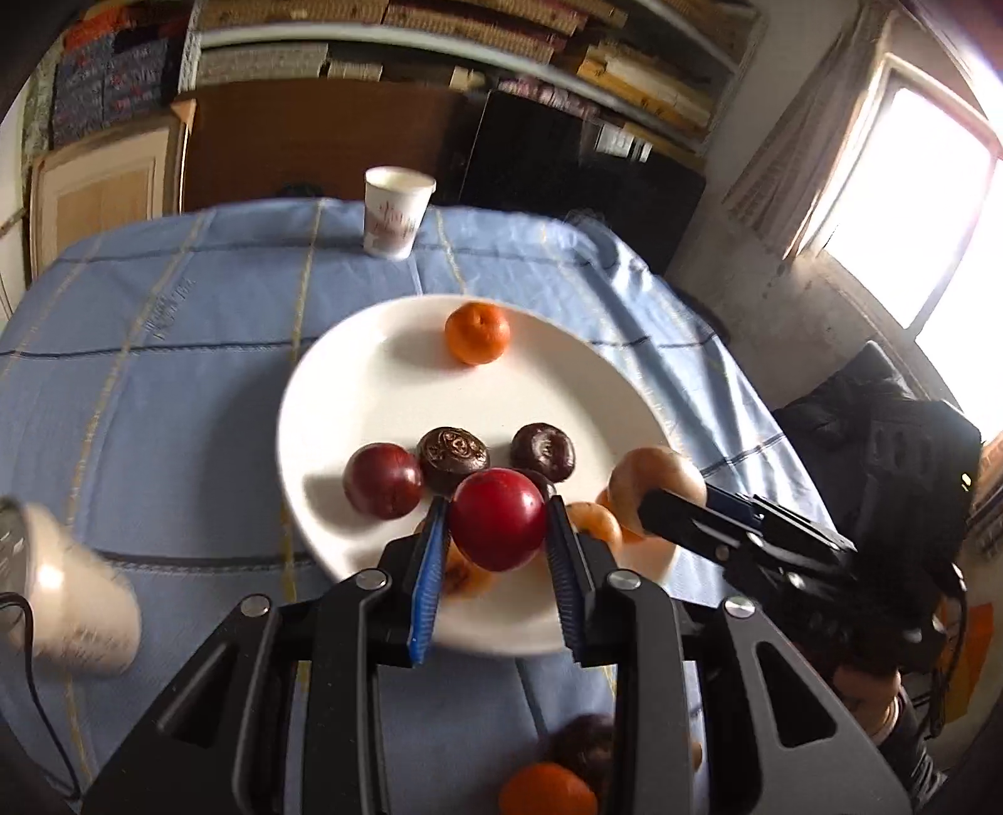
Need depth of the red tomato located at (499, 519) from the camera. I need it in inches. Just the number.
4.2
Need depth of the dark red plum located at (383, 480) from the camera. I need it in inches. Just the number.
6.8
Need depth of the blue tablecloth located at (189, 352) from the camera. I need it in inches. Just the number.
8.7
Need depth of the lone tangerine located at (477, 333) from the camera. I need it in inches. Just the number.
10.4
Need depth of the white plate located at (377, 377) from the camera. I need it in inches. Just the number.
9.9
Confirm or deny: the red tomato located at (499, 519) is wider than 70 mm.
no
